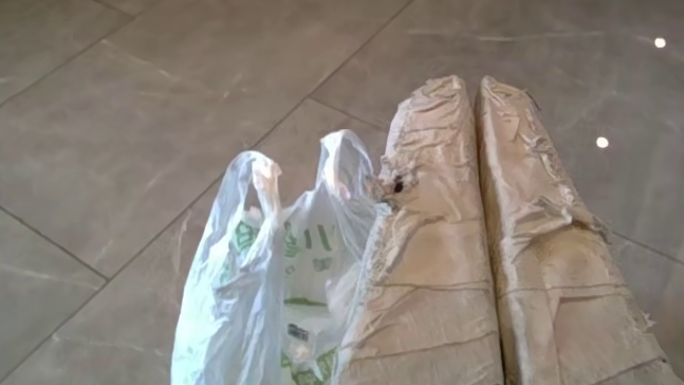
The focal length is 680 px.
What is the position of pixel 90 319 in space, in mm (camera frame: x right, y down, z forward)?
(-308, 155, 889)

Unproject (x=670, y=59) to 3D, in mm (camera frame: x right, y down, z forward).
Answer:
(570, -230, 1127)

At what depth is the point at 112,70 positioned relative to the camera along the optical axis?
1215mm

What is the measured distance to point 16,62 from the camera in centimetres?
124.8

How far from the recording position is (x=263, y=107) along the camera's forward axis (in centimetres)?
112.4

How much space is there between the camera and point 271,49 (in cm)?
122.1

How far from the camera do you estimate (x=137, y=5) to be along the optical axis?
134.2 cm

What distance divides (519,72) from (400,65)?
20.5 centimetres

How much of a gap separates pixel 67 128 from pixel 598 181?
82.5 centimetres

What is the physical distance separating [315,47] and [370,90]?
0.15 m

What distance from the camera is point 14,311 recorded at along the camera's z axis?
0.91 metres

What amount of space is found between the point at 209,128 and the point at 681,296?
0.72m

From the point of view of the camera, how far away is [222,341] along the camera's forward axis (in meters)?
0.59

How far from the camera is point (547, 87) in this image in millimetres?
1105

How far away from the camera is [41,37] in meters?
1.29

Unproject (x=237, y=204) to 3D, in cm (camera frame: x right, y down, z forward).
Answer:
(-8.9, 0.9, 59.8)

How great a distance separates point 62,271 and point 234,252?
461 mm

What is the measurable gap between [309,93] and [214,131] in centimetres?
16.5
